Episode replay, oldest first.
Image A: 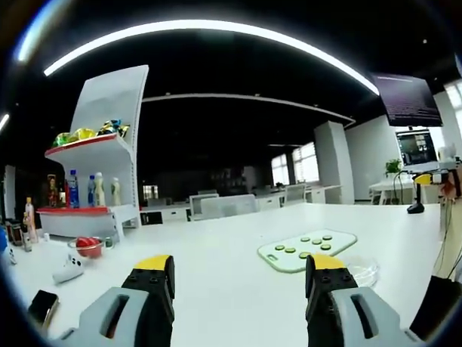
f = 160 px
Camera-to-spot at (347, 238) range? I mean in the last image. It's 35.9 centimeters away.
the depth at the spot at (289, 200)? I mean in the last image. Its depth is about 266.7 centimeters.
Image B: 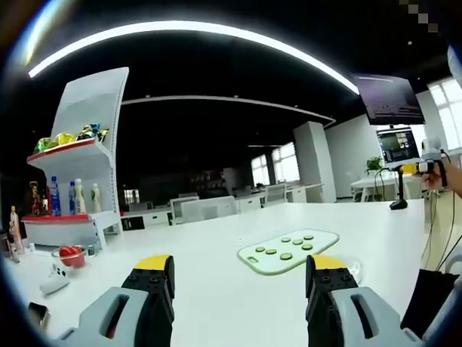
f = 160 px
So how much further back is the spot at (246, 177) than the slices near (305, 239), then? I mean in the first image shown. The spot at (246, 177) sits 402.7 centimeters further back.
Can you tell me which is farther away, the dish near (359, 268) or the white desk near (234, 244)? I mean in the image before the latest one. the white desk
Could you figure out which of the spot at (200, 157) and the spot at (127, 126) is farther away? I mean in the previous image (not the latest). The spot at (200, 157) is more distant.
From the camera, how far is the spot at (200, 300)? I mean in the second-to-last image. 21.8 centimeters or so.
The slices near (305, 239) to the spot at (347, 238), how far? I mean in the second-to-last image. 13.8 centimeters
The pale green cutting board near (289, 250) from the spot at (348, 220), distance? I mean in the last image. approx 32.5 centimeters
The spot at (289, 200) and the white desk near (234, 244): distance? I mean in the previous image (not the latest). Around 237.3 centimeters, point to point.
